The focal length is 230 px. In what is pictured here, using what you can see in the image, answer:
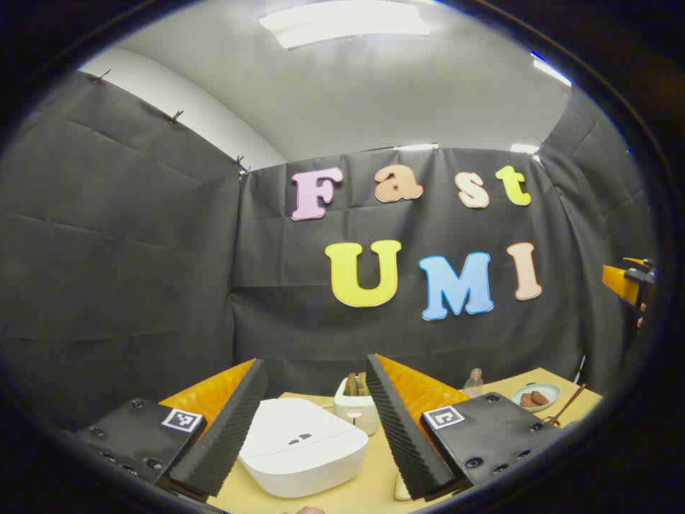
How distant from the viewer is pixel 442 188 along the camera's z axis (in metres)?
1.048

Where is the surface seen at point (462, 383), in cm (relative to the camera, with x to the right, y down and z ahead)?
(55.3, 61.7, 75.6)

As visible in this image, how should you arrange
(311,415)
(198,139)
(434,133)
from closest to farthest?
(311,415), (198,139), (434,133)

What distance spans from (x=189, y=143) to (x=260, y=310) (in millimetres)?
1076

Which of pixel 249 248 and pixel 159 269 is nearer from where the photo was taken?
pixel 159 269

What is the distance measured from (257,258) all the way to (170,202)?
1.790 ft

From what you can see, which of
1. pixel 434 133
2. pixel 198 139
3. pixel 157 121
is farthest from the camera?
pixel 434 133

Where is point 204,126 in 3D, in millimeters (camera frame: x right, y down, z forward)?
(-1455, -1674, 1779)

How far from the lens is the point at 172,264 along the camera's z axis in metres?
0.758

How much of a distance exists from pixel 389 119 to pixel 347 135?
2.352 ft

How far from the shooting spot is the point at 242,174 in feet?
4.401

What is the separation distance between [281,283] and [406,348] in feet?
2.162

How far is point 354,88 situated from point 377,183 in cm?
186.2

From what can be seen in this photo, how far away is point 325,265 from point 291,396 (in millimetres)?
715

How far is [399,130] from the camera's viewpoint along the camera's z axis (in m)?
2.570

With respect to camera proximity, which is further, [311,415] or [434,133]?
[434,133]

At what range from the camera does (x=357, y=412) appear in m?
0.481

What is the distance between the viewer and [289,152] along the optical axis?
335.3cm

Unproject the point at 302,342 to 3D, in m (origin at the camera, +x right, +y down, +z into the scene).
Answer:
(-0.172, 0.435, 0.945)

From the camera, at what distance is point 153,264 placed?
0.662 metres

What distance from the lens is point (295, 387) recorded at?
2.893 ft

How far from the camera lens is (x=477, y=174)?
1.034 m

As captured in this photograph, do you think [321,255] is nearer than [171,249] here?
No
